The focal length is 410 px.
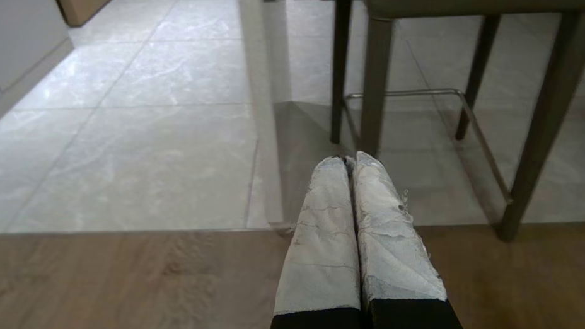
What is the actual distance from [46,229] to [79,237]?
0.336 feet

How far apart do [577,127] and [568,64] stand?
2.577 ft

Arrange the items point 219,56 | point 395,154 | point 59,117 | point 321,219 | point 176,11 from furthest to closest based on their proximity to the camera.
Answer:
point 176,11 > point 219,56 > point 59,117 > point 395,154 > point 321,219

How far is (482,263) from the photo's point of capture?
92.0 cm

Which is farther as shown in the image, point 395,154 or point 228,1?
point 228,1

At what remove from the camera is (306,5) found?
2.336 metres

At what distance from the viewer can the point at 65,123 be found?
1475mm

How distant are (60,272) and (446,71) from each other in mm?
1526

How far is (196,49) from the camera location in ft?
6.413

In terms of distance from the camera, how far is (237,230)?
3.409 ft

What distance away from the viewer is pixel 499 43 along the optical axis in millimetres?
1864

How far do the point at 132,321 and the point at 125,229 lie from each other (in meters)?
0.277

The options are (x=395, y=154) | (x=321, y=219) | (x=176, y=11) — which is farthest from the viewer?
(x=176, y=11)

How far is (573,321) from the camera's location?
2.611ft

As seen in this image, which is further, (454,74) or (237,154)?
(454,74)

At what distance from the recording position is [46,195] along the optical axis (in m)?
1.181

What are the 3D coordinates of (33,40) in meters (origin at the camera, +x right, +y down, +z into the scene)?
(-1.044, -0.498, 1.727)

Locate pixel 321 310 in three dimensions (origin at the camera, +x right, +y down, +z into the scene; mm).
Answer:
(6, 29, 80)

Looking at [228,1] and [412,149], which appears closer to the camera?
[412,149]

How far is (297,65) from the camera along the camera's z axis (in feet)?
5.820

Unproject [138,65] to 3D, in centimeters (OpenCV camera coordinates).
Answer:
(-67.0, -43.0, 184.8)

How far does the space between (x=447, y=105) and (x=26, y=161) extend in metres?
1.417

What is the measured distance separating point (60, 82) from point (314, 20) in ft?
3.982
